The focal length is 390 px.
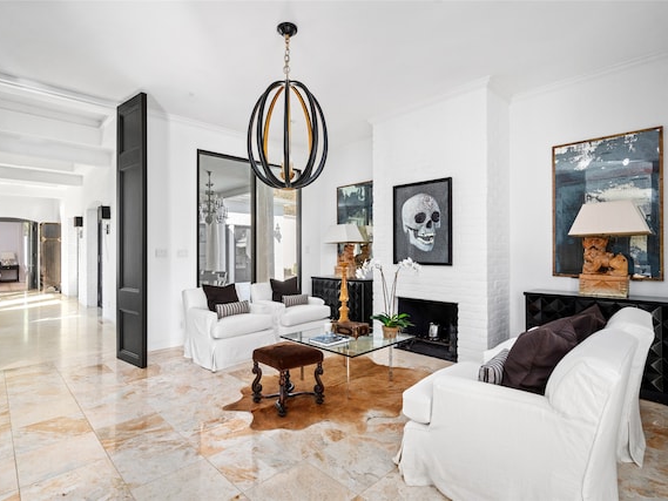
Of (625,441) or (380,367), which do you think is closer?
(625,441)

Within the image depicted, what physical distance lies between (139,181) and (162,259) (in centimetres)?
113

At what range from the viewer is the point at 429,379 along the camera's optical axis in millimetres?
2253

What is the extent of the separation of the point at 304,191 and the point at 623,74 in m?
4.30

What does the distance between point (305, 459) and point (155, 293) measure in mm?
3300

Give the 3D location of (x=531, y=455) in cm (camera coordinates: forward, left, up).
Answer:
(171, -85, -89)

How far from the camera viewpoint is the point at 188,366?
409 cm

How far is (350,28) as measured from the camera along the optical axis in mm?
3083

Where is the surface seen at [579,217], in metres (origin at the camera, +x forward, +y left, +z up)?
(3.64, -2.23, 0.30)

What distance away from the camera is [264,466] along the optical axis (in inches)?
86.8

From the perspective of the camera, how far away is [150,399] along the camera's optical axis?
10.4ft

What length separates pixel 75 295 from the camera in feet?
33.0

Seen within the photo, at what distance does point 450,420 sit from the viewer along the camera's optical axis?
6.33 ft

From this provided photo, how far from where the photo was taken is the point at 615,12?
2.95 meters

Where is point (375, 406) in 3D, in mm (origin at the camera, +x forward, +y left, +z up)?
(3066, -319, -1224)

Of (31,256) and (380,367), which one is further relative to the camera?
(31,256)

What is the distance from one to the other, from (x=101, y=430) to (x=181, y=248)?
2743mm

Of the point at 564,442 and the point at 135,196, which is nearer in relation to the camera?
the point at 564,442

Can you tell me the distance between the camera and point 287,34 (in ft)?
10.0

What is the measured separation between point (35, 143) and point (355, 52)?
524 centimetres

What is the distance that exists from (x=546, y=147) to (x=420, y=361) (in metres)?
2.67

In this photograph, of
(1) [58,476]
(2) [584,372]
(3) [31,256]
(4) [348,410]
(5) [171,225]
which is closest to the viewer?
(2) [584,372]

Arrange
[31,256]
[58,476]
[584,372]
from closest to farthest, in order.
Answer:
[584,372], [58,476], [31,256]
